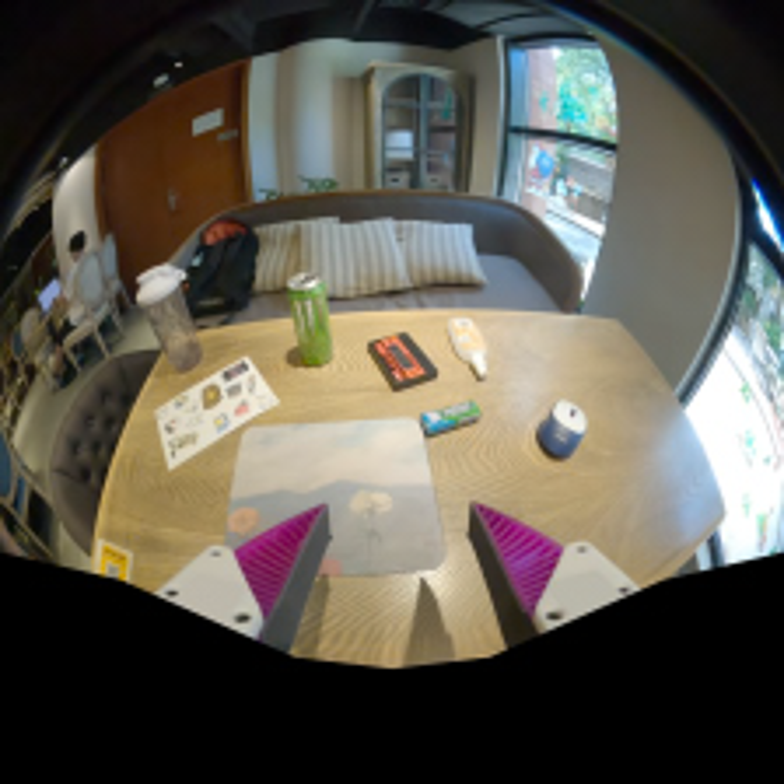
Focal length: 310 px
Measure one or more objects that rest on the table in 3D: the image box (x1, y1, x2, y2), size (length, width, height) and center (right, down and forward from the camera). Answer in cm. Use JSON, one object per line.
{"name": "blue cylindrical container", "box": [536, 399, 588, 458], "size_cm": [6.8, 6.4, 4.7], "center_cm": [24.7, 5.9, 39.5]}
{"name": "black cassette tape", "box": [368, 332, 438, 392], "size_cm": [11.3, 8.1, 1.6], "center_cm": [1.7, -5.2, 52.1]}

